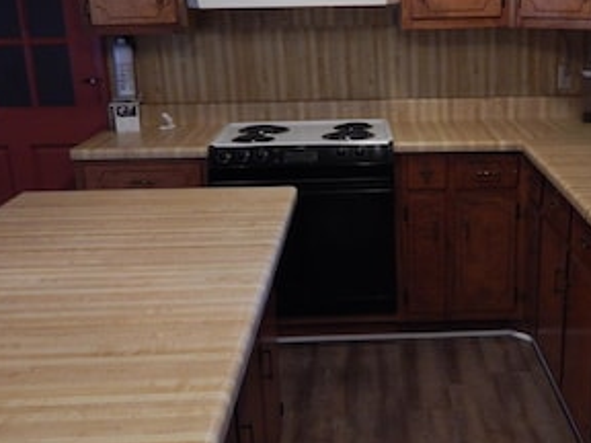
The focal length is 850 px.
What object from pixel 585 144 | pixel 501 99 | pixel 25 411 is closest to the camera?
pixel 25 411

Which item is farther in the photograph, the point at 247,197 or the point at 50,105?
the point at 50,105

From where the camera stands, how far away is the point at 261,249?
2.11 metres

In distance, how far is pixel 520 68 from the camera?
13.3 feet

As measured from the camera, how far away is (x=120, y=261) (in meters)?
2.05

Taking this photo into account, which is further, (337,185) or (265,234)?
(337,185)

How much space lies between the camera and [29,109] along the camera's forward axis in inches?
167

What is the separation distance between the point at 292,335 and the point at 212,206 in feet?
4.78

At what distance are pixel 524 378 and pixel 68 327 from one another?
222 centimetres

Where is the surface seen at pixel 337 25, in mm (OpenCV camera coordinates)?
(204, -919, 4071)

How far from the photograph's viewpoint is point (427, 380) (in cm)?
342

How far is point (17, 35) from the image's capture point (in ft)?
13.7

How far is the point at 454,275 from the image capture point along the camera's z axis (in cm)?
372

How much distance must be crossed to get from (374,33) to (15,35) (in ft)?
5.44

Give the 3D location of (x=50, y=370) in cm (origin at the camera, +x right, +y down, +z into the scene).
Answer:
(-40, 25, 147)

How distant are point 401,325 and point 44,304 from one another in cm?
230

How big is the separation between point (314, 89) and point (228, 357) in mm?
2830

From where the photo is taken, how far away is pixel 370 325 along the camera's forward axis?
384 centimetres

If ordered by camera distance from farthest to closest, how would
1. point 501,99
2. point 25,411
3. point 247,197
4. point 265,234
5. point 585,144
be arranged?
point 501,99 > point 585,144 > point 247,197 > point 265,234 > point 25,411

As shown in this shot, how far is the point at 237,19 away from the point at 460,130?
1.17m

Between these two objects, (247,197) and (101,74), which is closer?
(247,197)

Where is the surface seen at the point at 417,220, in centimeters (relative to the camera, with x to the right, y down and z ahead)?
(53, 0, 366)

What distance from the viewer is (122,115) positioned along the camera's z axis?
4021 mm
